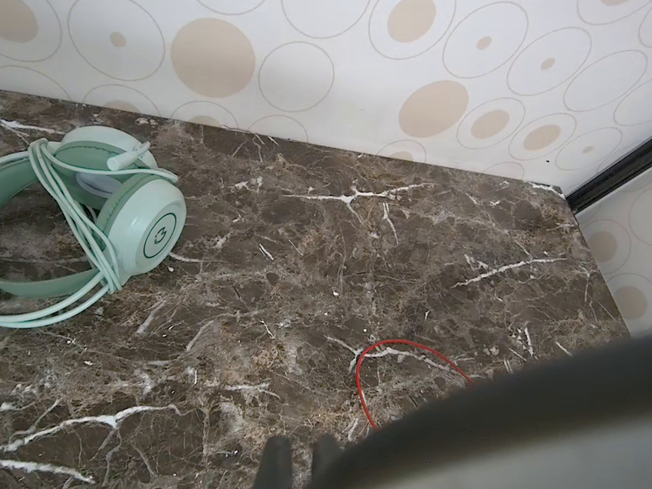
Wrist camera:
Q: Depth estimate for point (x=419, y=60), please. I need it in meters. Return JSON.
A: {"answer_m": 0.525}
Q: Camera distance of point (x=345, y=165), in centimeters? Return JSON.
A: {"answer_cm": 61.4}
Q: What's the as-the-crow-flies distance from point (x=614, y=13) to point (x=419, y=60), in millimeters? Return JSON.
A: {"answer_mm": 238}
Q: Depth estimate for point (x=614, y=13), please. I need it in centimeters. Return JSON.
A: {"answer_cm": 50.3}
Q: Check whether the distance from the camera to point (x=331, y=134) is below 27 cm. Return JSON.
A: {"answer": false}
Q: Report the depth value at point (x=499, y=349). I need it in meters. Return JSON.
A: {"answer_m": 0.562}
